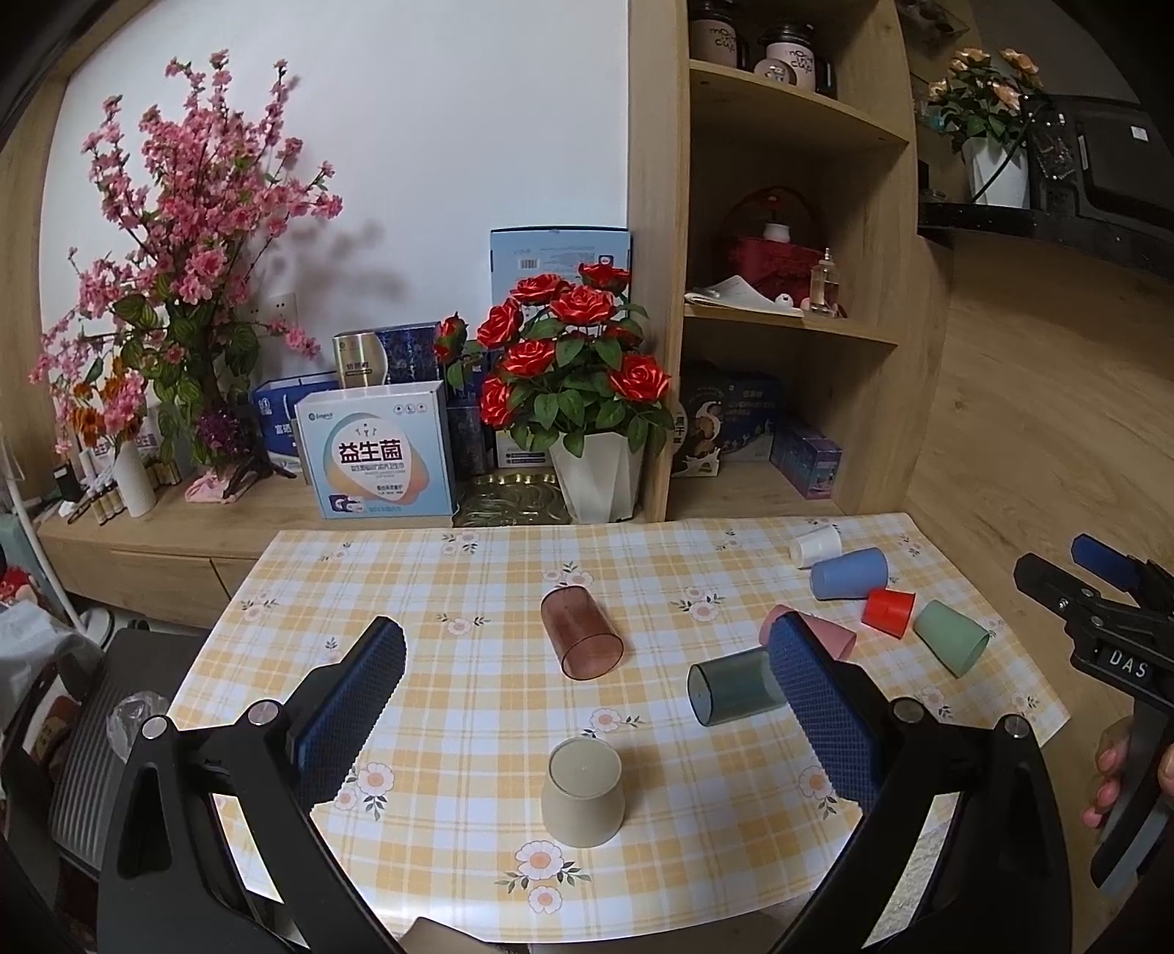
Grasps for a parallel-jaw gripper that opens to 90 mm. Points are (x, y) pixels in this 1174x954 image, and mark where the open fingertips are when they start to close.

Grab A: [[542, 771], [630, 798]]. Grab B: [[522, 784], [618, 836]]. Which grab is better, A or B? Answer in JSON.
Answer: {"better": "A", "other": "slips"}

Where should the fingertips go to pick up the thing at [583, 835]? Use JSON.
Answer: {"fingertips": [[532, 786], [635, 791]]}

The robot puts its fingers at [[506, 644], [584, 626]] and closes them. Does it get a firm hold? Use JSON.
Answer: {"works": false, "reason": "finger_hits_object"}

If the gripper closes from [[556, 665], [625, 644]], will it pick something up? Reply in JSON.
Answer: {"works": true}

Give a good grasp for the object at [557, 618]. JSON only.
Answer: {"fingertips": [[536, 640], [614, 623]]}

